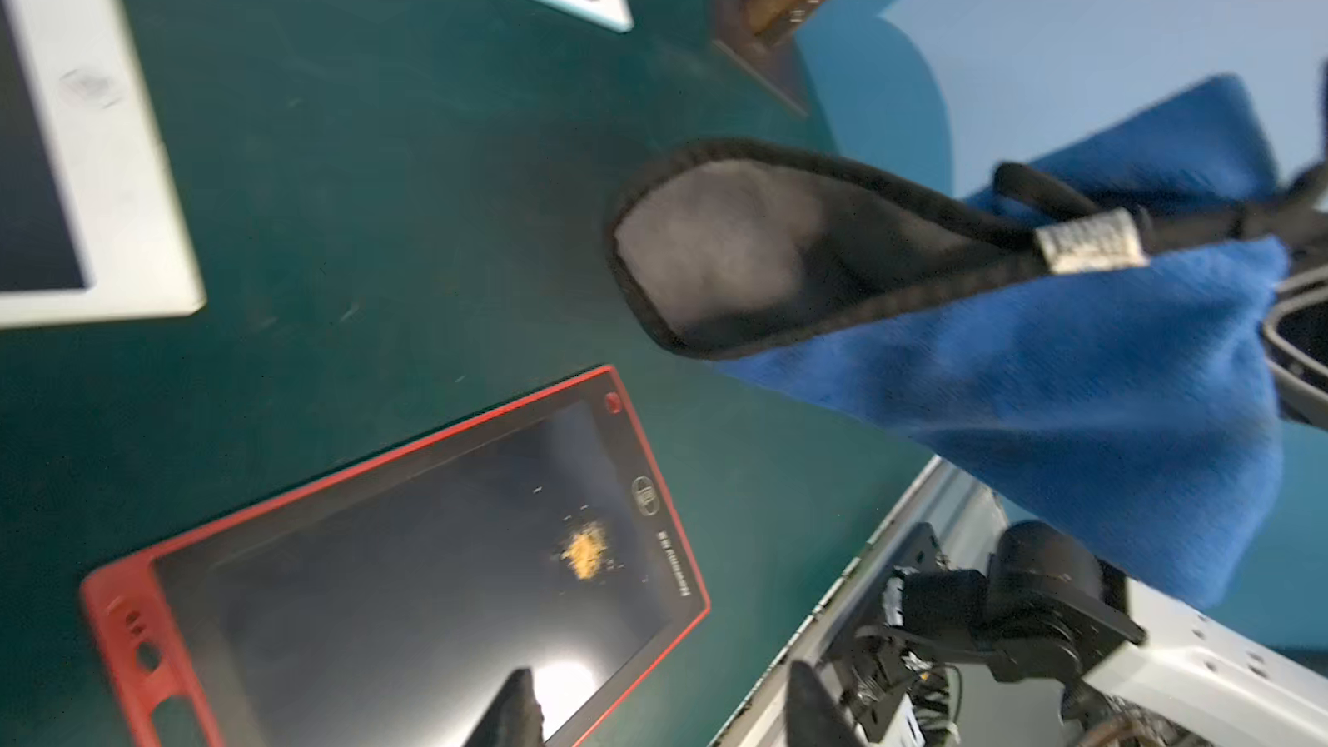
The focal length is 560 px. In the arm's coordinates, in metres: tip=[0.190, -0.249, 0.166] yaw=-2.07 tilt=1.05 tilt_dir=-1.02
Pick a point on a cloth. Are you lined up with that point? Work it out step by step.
Cloth: pixel (1040, 380)
Going straight down, the gripper lands at: (385, 636)
Error right in the picture ≈ 0.116 m
Error up in the picture ≈ 0.067 m
Picture right, in the arm's axes = (cos(yaw), sin(yaw)) = (cos(-2.07), sin(-2.07)) = (-0.479, -0.878)
Picture up, in the arm's axes = (-sin(yaw), cos(yaw)) = (0.878, -0.479)
Move = error right * picture right + error up * picture up = 0.116 * (-0.479, -0.878) + 0.067 * (0.878, -0.479) = (0.003, -0.134) m
Goal = tip + move = (0.190, -0.249) + (0.003, -0.134) = (0.193, -0.383) m
Distance to move = sqrt(0.003^2 + (-0.134)^2) = 0.134 m
Lined up (within 0.02 m)? 0.134 >= 0.02, so no
